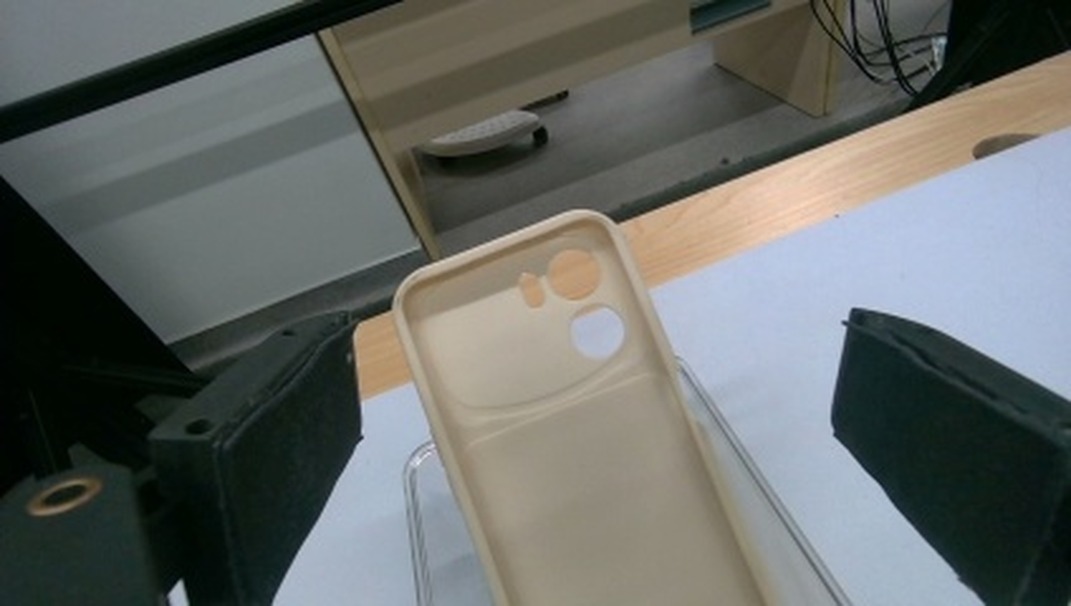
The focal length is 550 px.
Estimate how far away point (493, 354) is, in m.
0.188
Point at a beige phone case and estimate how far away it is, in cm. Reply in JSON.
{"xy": [577, 460], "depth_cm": 18.1}
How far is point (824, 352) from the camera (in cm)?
25.8
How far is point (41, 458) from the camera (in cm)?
99.5
